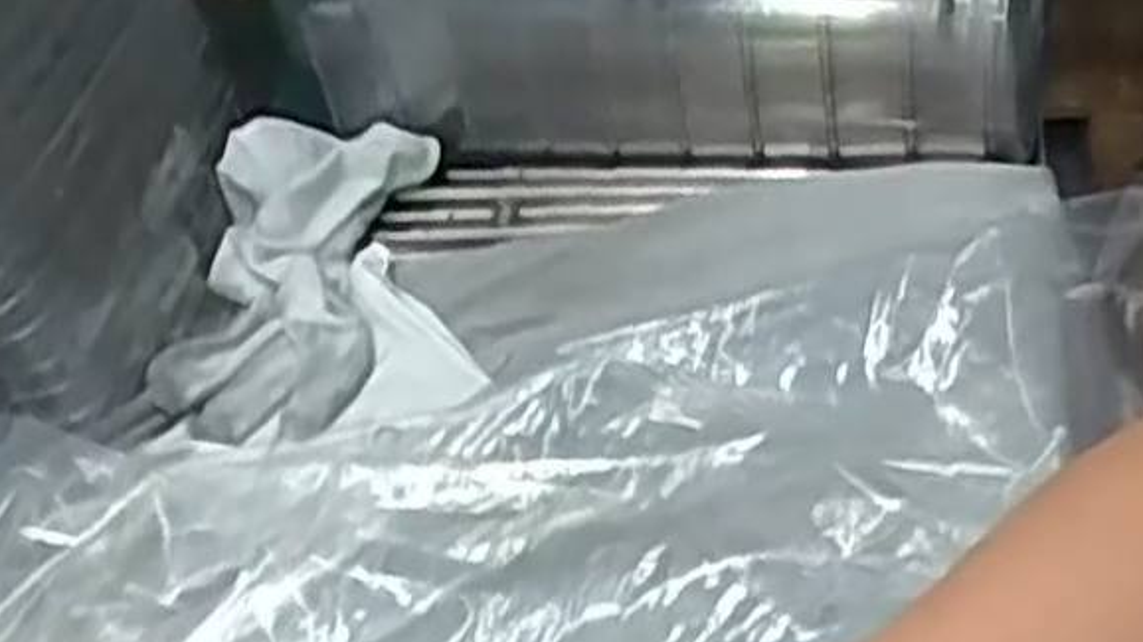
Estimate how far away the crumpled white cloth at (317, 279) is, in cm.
53.0
